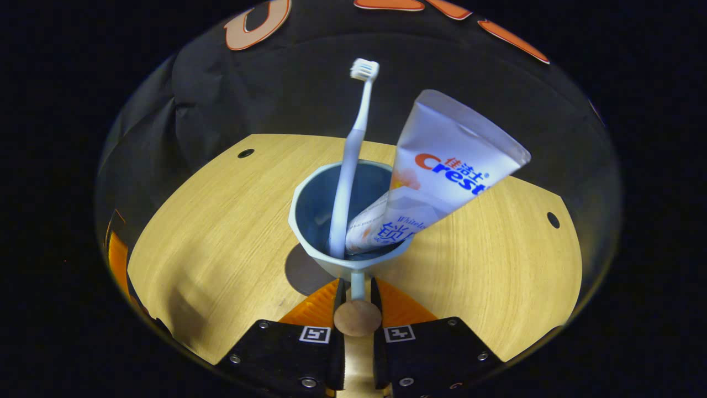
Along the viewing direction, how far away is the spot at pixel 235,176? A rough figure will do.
~0.33 m

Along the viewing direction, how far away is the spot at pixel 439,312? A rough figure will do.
~0.16 m

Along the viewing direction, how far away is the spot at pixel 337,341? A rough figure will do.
~0.07 m

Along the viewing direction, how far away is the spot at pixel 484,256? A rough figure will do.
~0.20 m

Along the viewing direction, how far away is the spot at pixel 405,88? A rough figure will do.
~0.25 m

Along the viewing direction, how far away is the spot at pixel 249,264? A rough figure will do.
~0.21 m

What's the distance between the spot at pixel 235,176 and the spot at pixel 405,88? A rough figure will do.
~0.40 m

